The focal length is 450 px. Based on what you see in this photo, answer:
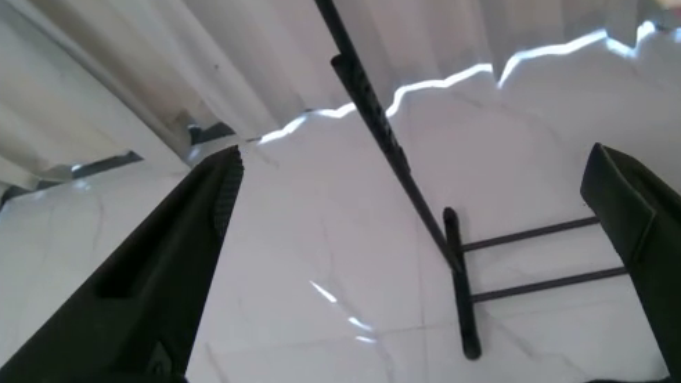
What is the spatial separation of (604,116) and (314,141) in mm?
918

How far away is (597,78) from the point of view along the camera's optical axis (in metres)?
1.27

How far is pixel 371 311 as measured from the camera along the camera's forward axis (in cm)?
117.5

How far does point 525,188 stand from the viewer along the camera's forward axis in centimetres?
118.7

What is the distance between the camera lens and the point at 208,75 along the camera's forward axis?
1.50 metres

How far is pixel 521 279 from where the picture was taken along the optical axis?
1066 mm

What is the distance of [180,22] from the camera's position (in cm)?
135.4

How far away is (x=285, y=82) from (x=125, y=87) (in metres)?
0.53

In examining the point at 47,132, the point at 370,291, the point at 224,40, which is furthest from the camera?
the point at 47,132

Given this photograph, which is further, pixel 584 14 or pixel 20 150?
pixel 20 150

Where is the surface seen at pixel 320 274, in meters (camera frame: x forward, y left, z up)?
(1.301, 0.055, -0.236)

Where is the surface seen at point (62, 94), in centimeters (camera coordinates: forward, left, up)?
(149.0, 88.0, 31.0)

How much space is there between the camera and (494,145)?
129.8 cm

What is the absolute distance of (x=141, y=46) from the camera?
1491mm

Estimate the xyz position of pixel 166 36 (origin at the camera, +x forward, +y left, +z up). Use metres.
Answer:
(1.380, 0.520, 0.467)

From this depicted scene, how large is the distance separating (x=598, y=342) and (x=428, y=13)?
94.3 centimetres

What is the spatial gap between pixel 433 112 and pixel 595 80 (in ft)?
1.62

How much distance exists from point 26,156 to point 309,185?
1.26 meters

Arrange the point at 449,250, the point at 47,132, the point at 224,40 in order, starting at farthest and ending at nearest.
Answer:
the point at 47,132 → the point at 224,40 → the point at 449,250

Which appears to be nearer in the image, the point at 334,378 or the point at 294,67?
the point at 334,378

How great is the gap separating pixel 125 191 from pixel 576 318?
5.498 ft

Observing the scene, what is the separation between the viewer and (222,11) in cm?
131.1

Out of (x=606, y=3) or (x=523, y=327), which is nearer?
(x=523, y=327)
